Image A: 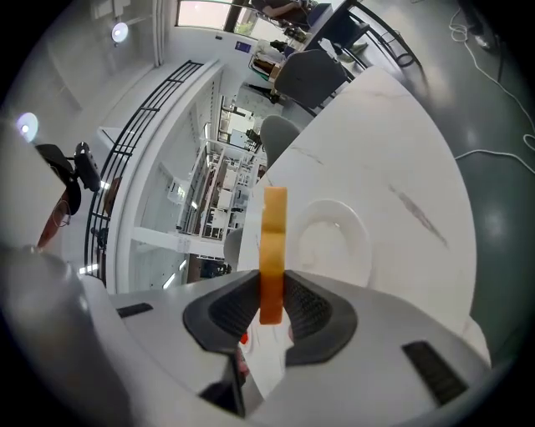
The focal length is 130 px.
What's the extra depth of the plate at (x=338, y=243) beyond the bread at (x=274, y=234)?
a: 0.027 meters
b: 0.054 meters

a

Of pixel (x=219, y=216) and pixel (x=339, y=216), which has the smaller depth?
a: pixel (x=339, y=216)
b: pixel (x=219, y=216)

a

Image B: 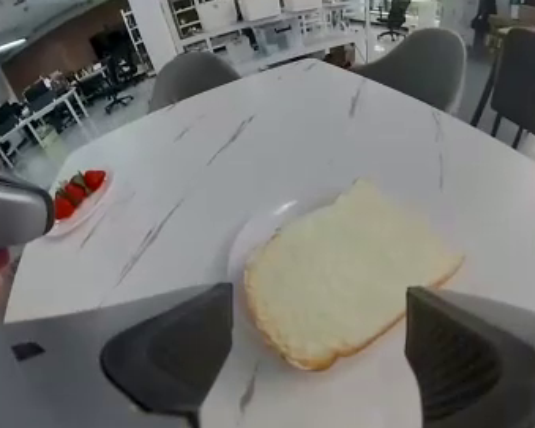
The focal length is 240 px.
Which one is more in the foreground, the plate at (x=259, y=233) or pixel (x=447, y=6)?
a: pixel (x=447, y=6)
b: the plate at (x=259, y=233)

b

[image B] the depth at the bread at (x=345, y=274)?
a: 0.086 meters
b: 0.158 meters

b

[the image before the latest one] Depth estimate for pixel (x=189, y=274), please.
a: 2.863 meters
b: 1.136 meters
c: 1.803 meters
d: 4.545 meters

d

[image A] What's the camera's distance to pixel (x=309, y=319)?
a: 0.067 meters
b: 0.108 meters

a

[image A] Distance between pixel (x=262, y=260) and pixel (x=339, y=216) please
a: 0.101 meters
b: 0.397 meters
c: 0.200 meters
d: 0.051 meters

a

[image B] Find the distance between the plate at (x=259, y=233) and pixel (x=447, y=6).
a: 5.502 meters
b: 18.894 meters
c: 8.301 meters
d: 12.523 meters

a

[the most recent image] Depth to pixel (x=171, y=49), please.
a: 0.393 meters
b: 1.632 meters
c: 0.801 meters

b

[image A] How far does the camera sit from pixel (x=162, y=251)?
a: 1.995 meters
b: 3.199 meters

b

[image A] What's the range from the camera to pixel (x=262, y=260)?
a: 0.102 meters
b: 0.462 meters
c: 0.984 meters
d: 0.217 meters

a

